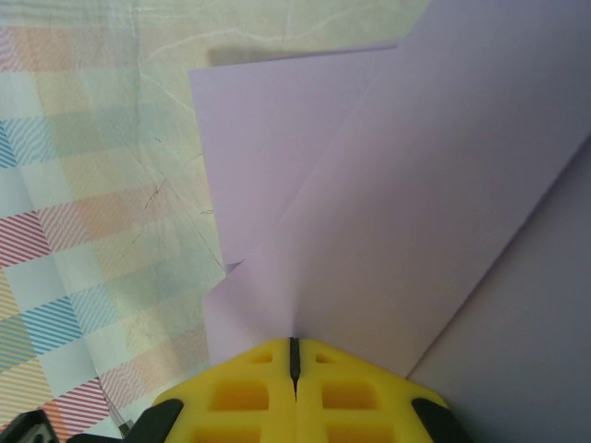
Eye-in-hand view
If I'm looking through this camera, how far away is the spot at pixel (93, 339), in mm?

I'd estimate 525 mm.

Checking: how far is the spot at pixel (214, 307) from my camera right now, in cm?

Estimated at 12.2 cm.

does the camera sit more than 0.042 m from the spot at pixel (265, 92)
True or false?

True

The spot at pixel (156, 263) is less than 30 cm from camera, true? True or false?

True

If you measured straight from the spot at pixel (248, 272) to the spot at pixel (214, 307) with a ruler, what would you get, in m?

Looks like 0.033 m.

